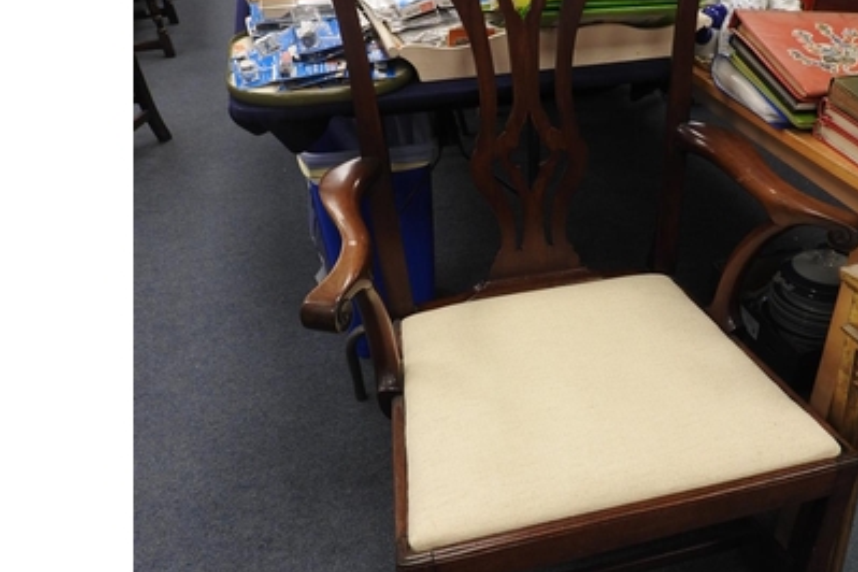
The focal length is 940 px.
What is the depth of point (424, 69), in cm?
146.8
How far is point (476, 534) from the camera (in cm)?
105.9
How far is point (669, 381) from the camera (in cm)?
121.9
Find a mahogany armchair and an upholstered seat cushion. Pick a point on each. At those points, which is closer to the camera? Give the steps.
Mahogany armchair: at (553, 338), depth ~ 129.6 cm
Upholstered seat cushion: at (583, 409), depth ~ 117.8 cm
Compare the depths: 117.8 < 129.6
Closer: upholstered seat cushion
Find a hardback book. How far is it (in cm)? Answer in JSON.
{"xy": [828, 46], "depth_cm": 137.9}
